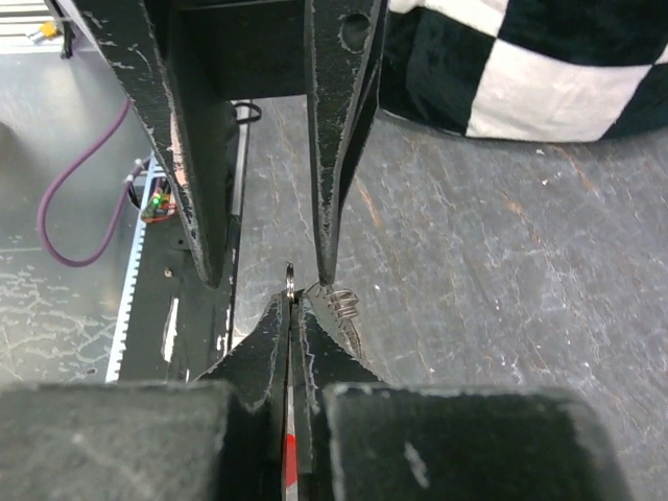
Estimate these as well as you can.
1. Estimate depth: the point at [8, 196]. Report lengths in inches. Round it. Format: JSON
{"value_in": 22}
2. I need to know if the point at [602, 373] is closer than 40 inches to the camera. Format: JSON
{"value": true}
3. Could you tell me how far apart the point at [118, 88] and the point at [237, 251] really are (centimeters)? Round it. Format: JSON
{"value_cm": 33}
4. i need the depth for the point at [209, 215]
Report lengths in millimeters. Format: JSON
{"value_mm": 148}
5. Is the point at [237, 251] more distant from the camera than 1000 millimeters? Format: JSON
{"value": false}
